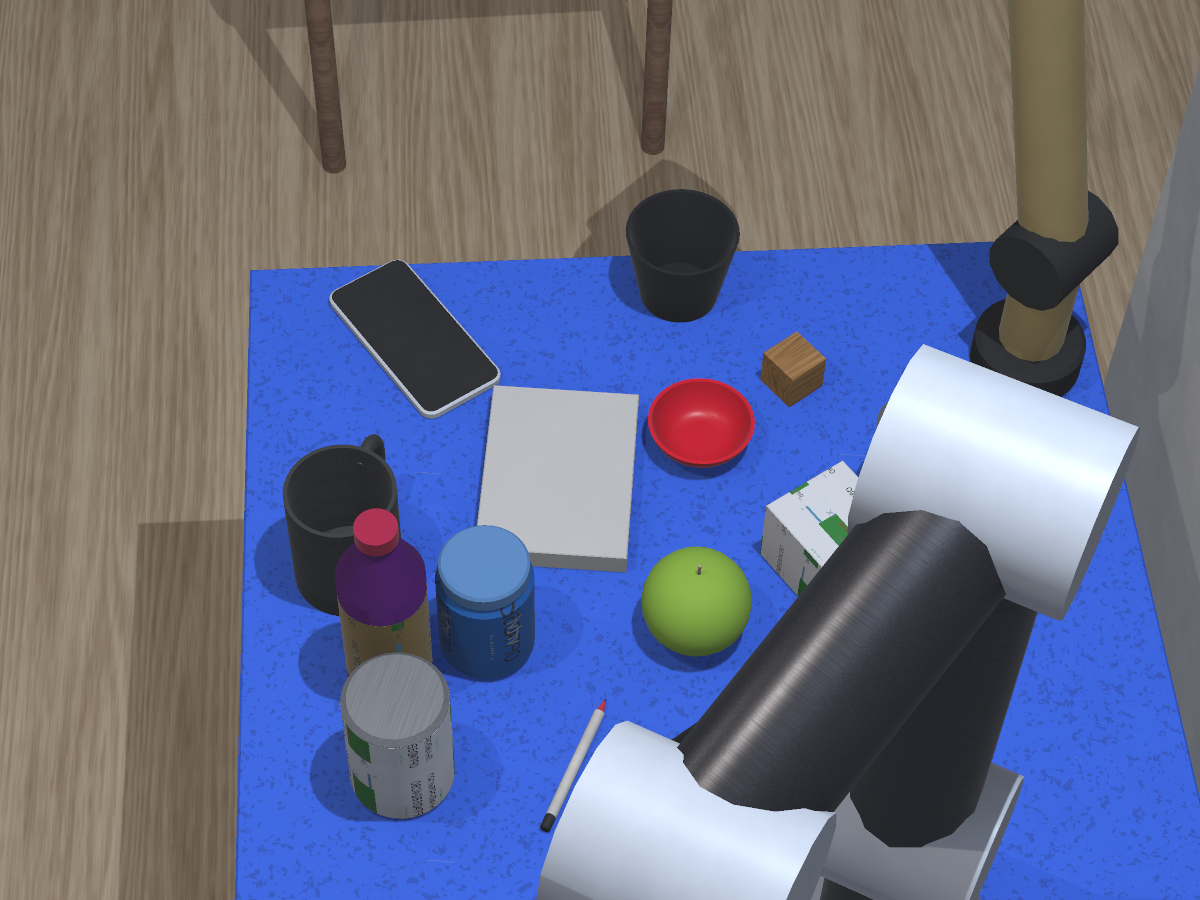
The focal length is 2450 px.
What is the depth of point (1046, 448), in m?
1.202
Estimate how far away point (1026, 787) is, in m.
1.740
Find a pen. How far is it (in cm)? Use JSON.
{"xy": [573, 768], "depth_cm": 173.4}
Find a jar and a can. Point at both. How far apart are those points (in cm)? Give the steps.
Jar: pixel (485, 602), depth ≈ 170.0 cm
Can: pixel (398, 735), depth ≈ 163.1 cm
Difference in the image plane ≈ 10.1 cm
Depth difference = 170.0 − 163.1 = 6.9 cm
Total distance = √(difference in the image plane² + depth difference²) = √(10.1² + 6.9²) = 12.2 cm
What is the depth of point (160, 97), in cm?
296.1
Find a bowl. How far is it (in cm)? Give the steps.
Pixel: (701, 422)
Edge pixels: (648, 423), (754, 423)
Size in the image = 754 − 648 = 106 px
Physical size ≈ 8.2 cm
Distance from the camera = focal length × physical size ÷ size in the image = 2450 × 8.2 ÷ 106 = 189.5 cm
